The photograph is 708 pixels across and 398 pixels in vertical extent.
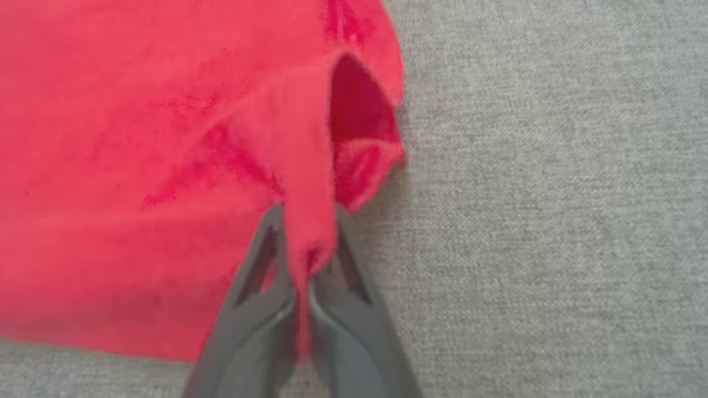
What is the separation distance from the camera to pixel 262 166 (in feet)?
0.450

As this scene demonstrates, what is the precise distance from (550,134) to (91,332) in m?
0.126

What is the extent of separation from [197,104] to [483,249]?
9.1 centimetres

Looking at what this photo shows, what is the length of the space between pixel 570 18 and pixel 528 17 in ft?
0.040

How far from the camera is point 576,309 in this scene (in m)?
0.123

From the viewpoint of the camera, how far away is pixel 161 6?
0.190m

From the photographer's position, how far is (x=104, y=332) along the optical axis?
13.4 centimetres

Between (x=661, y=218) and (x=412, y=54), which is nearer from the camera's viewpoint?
(x=661, y=218)

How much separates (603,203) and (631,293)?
23 mm

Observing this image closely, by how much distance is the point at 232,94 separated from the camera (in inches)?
6.46

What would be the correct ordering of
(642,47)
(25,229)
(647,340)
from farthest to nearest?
(642,47)
(25,229)
(647,340)

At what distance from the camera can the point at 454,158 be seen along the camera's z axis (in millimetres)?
148

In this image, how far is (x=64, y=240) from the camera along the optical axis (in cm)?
13.9

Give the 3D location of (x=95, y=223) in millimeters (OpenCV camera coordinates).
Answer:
(-67, 6, 142)

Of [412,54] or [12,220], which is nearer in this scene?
[12,220]

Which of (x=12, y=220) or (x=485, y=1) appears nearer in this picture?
(x=12, y=220)

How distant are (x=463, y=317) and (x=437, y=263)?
0.046 ft

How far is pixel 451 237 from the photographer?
13.5 cm

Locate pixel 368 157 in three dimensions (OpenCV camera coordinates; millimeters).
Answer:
(4, -11, 142)

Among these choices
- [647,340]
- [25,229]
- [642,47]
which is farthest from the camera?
[642,47]

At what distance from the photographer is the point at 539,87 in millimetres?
159

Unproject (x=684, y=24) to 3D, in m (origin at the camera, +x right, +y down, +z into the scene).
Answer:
(0.095, -0.051, 0.168)

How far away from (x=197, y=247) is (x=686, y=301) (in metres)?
0.109
